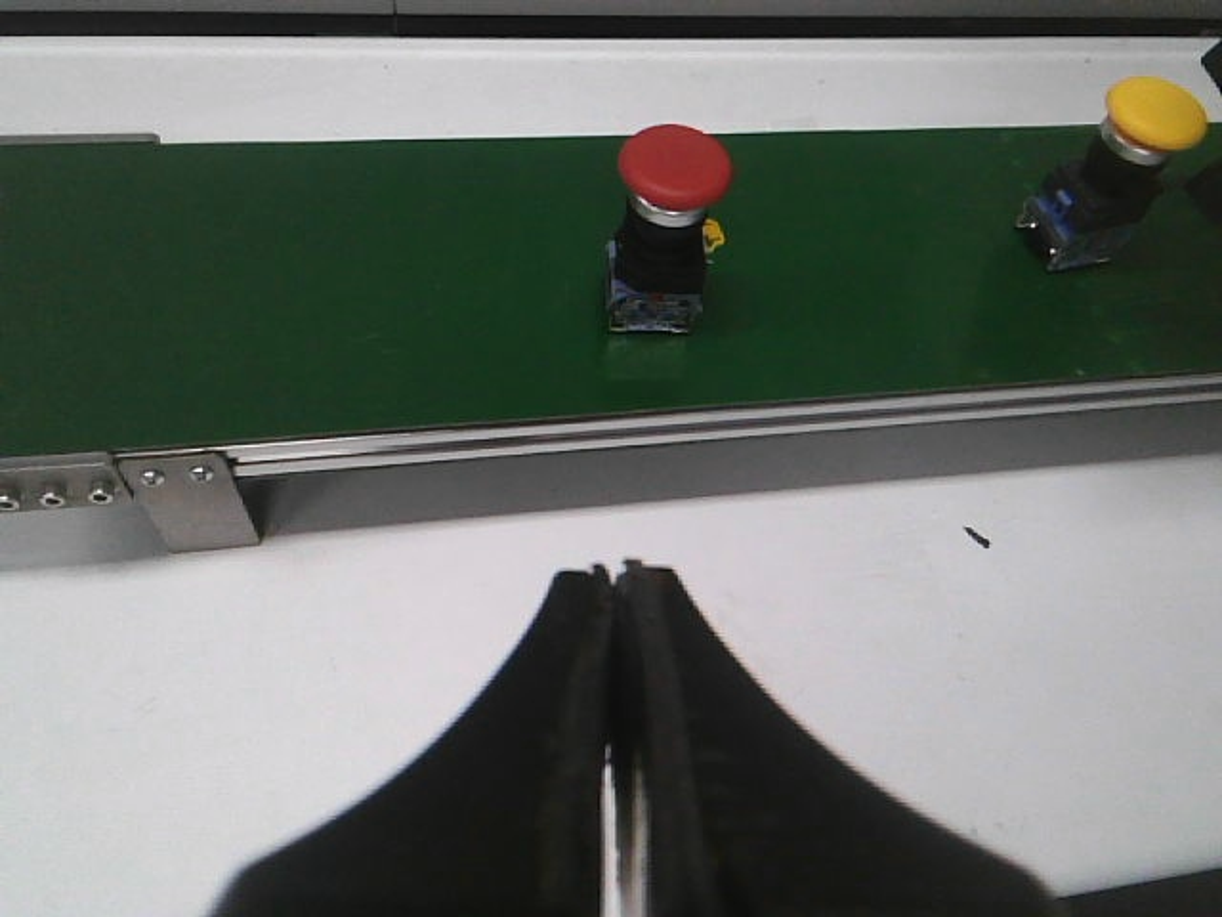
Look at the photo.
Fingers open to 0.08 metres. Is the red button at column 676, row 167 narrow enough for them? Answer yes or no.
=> yes
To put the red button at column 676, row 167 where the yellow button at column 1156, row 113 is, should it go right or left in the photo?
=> right
